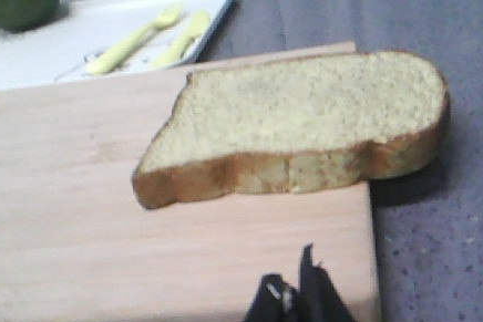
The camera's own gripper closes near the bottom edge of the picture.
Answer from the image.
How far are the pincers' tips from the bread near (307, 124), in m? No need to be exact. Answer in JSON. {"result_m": 0.15}
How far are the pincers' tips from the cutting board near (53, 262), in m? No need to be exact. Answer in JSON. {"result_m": 0.15}
